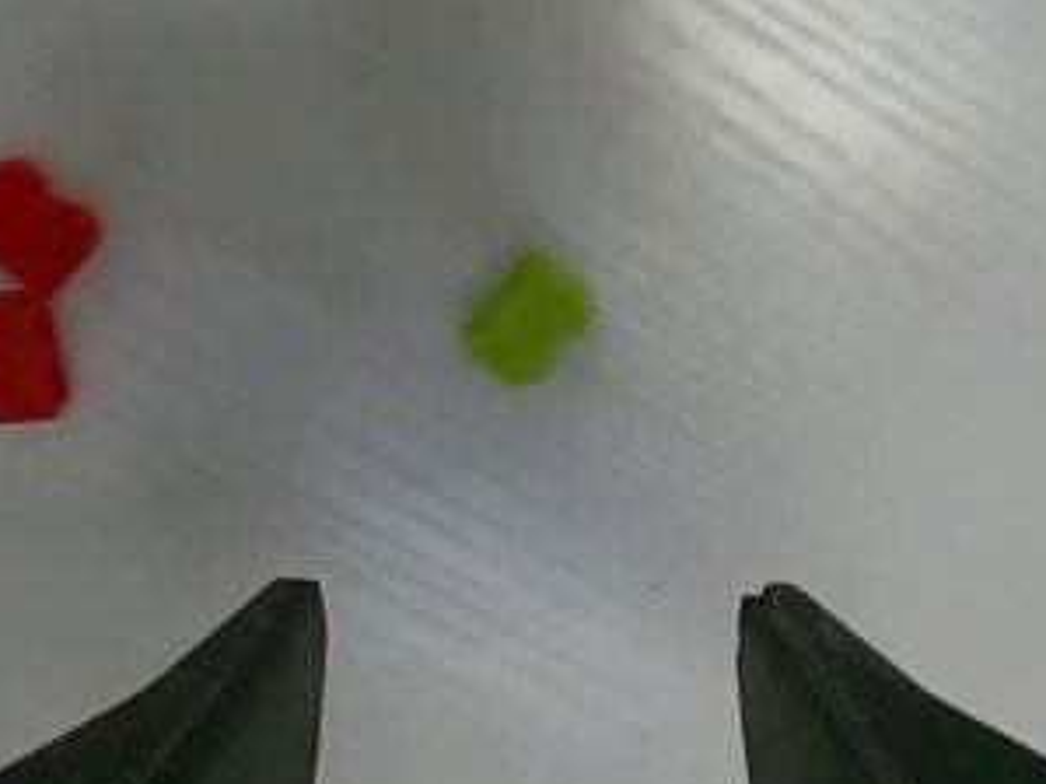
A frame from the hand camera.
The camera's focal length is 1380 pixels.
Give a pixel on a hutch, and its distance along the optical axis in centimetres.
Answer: There isn't a hutch in this view.
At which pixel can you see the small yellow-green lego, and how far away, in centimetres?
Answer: (529,316), 18.1 cm
